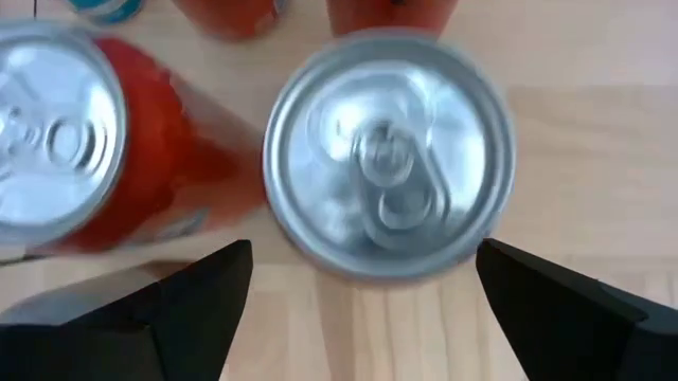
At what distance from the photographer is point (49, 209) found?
0.081 meters

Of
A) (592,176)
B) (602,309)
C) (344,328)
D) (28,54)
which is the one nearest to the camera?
(602,309)

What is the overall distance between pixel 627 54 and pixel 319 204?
0.224 m

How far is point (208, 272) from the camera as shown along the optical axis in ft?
0.262

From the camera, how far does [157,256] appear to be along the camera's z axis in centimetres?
20.3

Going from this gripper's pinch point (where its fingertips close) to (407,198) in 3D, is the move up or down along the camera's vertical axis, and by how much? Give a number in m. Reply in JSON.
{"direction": "up", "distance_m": 0.017}

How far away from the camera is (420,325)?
237mm

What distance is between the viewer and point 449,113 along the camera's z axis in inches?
2.94

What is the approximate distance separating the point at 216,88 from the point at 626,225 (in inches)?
9.87

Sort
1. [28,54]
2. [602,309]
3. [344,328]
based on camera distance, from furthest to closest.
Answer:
[344,328] > [28,54] > [602,309]

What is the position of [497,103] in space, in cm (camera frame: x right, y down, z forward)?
(3.6, -2.0, 7.5)

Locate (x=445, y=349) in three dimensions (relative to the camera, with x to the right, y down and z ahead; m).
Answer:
(0.075, 0.108, 0.235)

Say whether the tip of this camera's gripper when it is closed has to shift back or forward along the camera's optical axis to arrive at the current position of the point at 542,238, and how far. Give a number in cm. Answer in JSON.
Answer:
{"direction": "forward", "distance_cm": 8.5}

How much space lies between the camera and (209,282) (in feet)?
0.253

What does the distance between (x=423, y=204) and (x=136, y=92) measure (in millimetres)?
73

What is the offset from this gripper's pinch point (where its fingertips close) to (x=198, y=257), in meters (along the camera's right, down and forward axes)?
(-0.092, 0.020, 0.093)

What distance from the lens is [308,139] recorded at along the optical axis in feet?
0.252

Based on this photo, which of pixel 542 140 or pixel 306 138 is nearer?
pixel 306 138

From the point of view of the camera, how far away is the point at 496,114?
75 mm

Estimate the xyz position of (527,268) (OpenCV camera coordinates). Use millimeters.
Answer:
(46, 18, 82)

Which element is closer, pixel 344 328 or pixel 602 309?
pixel 602 309

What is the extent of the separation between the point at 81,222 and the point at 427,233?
0.266 feet

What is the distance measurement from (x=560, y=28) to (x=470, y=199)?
0.616ft

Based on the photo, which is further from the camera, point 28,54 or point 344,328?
point 344,328

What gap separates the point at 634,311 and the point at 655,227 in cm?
18.2

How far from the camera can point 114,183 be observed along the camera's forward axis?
81 millimetres

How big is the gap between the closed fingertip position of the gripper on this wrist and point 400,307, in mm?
147
